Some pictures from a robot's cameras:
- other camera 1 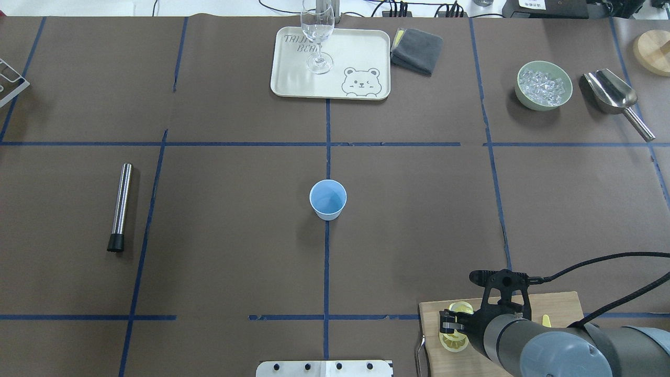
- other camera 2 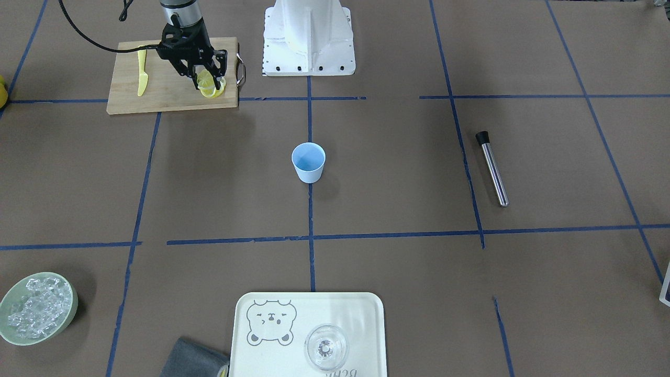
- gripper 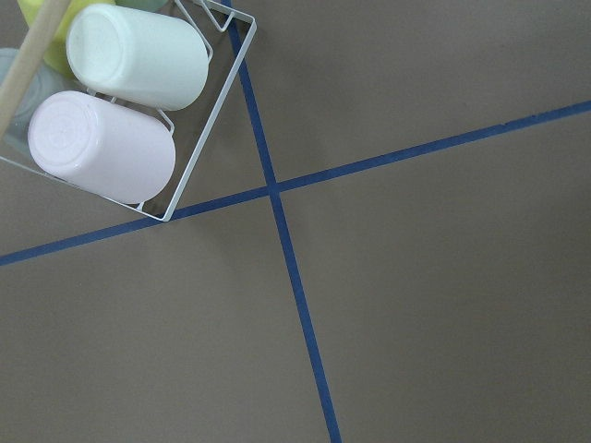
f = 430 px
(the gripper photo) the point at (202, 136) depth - 17.2 in
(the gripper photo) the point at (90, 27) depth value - 11.2 in
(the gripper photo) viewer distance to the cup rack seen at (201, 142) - 17.2 in
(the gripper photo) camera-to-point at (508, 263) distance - 16.0 in
